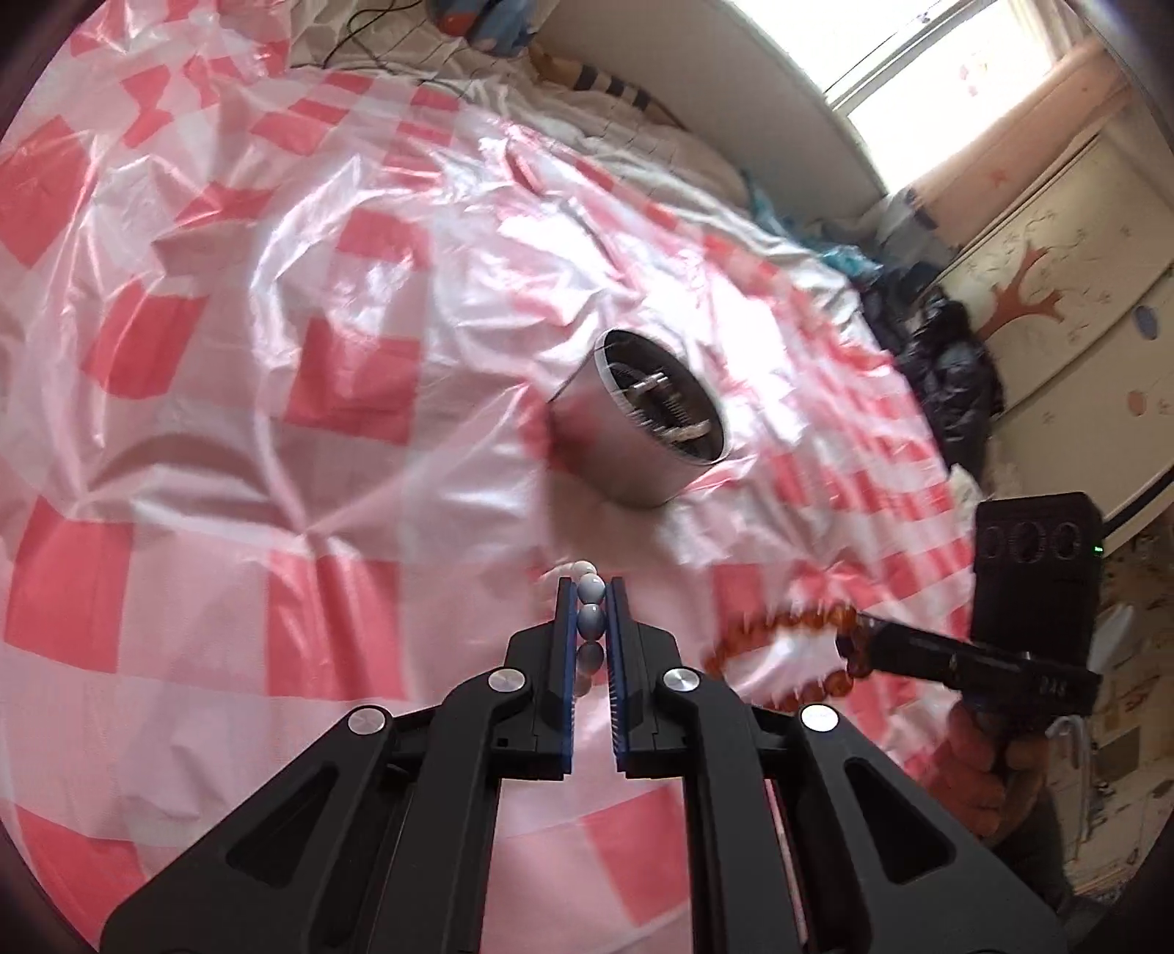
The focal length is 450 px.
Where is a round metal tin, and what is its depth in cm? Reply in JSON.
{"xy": [638, 448], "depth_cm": 22.4}
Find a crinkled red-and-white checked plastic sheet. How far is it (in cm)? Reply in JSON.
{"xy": [330, 366], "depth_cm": 17.1}
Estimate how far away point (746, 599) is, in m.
0.259
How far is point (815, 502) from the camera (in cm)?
38.8
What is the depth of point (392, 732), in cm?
6.3
